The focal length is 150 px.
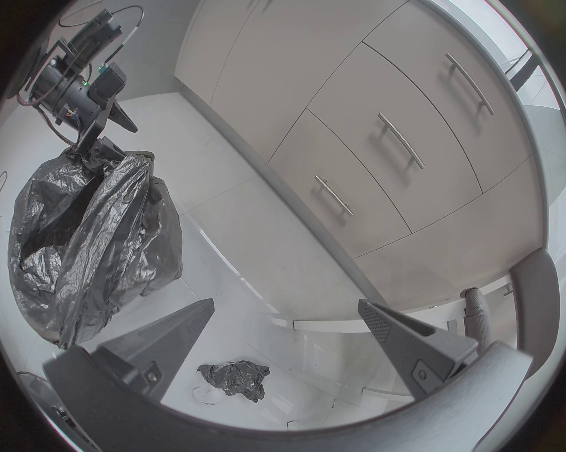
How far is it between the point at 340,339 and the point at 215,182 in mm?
726

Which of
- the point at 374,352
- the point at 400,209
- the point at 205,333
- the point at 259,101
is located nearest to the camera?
the point at 205,333

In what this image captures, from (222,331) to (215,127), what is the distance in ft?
2.632

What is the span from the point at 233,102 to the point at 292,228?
20.53 inches

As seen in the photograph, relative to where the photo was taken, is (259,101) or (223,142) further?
(223,142)

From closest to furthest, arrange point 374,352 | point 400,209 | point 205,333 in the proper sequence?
point 205,333, point 400,209, point 374,352

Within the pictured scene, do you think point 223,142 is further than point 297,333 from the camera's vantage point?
Yes

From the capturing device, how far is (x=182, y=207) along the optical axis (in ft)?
1.286

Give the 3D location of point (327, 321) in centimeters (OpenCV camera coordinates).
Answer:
(10.3, 22.8, 31.8)

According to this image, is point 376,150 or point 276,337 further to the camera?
point 276,337

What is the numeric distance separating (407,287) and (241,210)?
65.3 centimetres

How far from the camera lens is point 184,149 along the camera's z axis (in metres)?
0.473

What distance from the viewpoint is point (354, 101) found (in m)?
0.273

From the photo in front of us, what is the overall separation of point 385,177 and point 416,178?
0.078m

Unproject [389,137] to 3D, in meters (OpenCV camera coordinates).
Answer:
(0.242, -0.203, 0.274)

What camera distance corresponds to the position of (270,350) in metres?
0.344

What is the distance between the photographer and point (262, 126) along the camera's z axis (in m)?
0.436

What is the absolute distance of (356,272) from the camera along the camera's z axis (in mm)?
599

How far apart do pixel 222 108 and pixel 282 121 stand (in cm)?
28.4

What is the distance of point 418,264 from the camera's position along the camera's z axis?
37.6 cm

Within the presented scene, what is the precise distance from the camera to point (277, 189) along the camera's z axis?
612 mm

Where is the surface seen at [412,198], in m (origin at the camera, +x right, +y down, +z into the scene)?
(0.324, -0.069, 0.311)

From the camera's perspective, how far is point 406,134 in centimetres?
24.9
